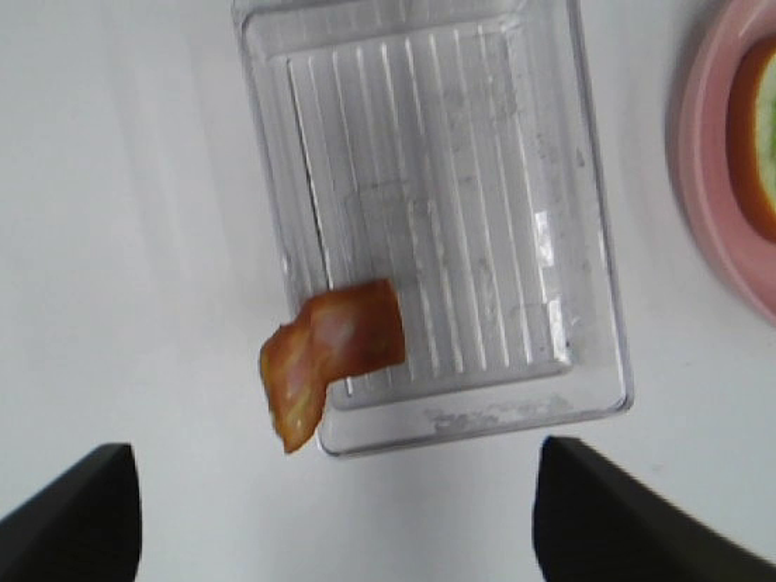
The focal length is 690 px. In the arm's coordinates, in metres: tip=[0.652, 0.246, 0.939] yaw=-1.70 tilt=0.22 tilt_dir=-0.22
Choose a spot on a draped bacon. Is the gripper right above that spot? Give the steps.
Draped bacon: at (331, 346)
Spot straight below the gripper: (317, 315)
Offset right in the picture ≈ 0.007 m
Offset up in the picture ≈ -0.017 m
Picture right, in the arm's axes = (cos(yaw), sin(yaw)) = (cos(-1.70), sin(-1.70)) = (-0.129, -0.992)
Picture up, in the arm's axes = (-sin(yaw), cos(yaw)) = (0.992, -0.129)
Move = offset right * picture right + offset up * picture up = 0.007 * (-0.129, -0.992) + (-0.017) * (0.992, -0.129) = (-0.018, -0.005) m
Target = tip + move = (0.652, 0.246) + (-0.018, -0.005) = (0.634, 0.241) m
Length of the move = sqrt((-0.018)^2 + (-0.005)^2) = 0.019 m
Lined up (within 0.02 m)? 0.019 < 0.02, so yes
